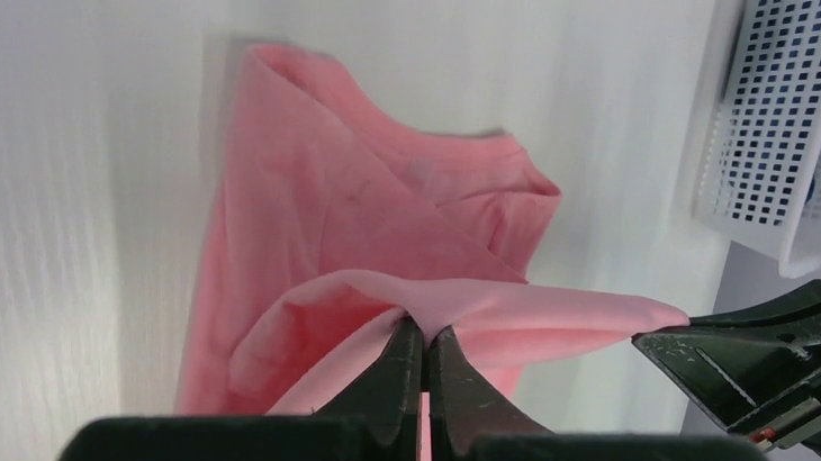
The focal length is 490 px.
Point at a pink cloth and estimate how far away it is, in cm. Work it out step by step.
Position in the image: (381, 218)
Edges: (210, 225), (674, 308)
Size in the image = √((674 - 210)² + (308 - 225)²) = 471 px
Actual size ≈ 26.3 cm
Depth = focal length · actual size / size in the image = 490 · 26.3 / 471 = 27.4 cm
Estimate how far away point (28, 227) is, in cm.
18.3
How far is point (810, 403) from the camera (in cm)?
27.3
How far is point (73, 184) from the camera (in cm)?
18.8
